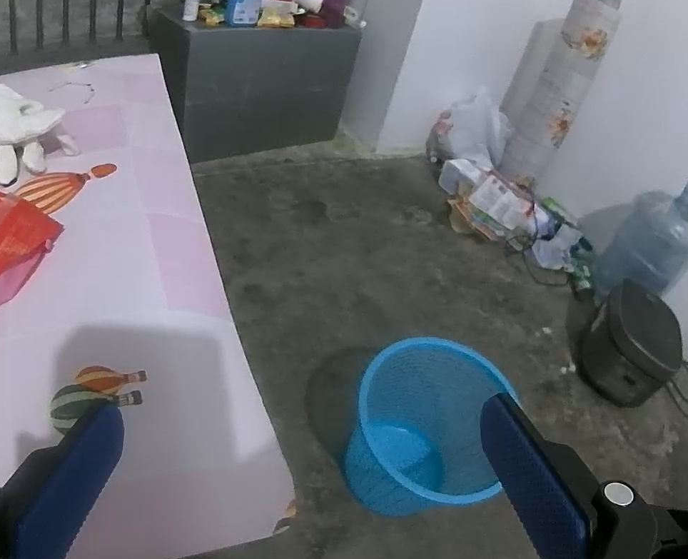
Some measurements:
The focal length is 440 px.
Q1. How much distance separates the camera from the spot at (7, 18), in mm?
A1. Looks like 1405 mm.

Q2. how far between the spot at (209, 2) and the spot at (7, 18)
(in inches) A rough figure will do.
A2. I'd say 58 in.

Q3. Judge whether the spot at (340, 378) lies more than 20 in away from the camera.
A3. yes

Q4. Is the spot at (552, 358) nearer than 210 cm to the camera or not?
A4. yes

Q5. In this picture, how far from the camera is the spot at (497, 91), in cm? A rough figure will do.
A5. 143 cm or so.

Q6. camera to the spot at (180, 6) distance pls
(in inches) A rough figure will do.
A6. Maybe 38 in.

